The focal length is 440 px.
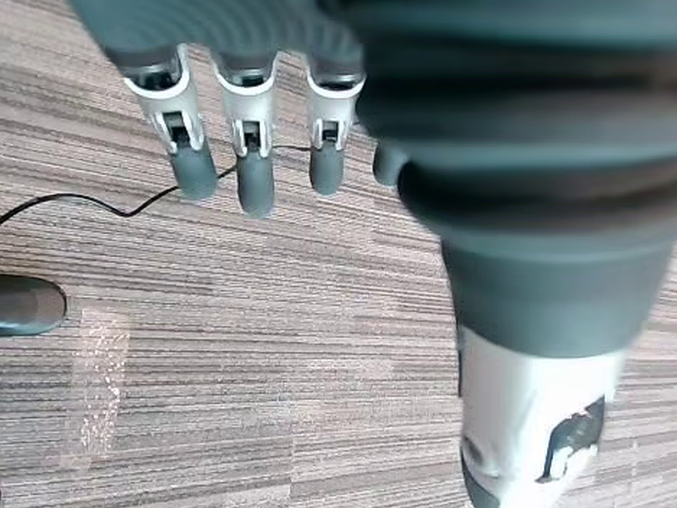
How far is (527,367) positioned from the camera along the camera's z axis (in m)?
0.076

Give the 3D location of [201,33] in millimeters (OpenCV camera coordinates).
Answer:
(-21, -34, 70)

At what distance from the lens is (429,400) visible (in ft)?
2.525

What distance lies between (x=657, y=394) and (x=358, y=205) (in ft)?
3.236

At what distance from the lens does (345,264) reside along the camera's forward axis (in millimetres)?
705

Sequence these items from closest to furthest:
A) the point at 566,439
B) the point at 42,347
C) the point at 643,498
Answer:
the point at 566,439, the point at 42,347, the point at 643,498

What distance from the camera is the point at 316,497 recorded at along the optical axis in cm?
65.2

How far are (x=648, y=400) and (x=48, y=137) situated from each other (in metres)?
1.368

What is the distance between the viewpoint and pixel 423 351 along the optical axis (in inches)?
30.36

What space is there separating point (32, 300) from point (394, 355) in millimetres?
528

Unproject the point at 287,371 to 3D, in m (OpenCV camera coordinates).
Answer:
(-0.078, 0.178, 0.646)

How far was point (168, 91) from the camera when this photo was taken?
0.112 metres

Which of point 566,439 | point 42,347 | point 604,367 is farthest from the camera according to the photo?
point 42,347

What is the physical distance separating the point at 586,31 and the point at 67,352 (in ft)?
1.985

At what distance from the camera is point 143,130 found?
0.574m

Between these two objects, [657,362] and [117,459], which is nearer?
[117,459]

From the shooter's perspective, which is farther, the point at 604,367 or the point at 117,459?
the point at 117,459

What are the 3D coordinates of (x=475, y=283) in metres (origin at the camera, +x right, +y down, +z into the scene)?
(0.022, 0.005, 0.072)

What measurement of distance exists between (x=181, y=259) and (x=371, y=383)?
364 mm

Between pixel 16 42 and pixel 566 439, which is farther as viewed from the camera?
pixel 16 42

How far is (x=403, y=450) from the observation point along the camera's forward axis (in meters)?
0.736

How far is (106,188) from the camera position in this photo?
0.550 meters

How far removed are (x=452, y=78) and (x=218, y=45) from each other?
3.9cm
